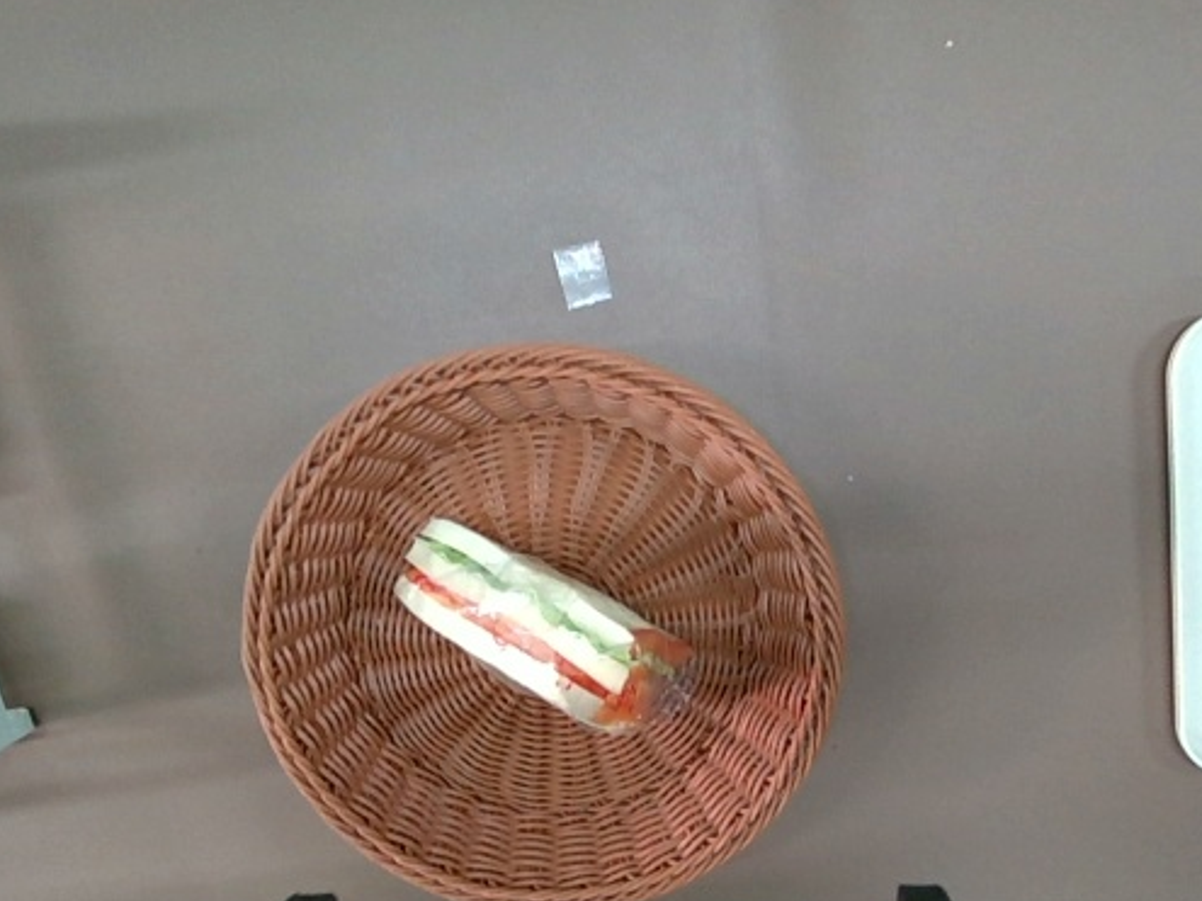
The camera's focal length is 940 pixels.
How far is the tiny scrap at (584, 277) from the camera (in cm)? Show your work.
True span ≈ 3.1 cm
Edges: (576, 246), (591, 305)
Span in pixels = sqrt((591 - 576)^2 + (305 - 246)^2) = 61 px
Depth = focal length * true span / span in pixels = 940 * 3.1 / 61 = 47.8 cm
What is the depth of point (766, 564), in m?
0.493
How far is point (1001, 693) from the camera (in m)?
0.539
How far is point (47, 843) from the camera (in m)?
0.543
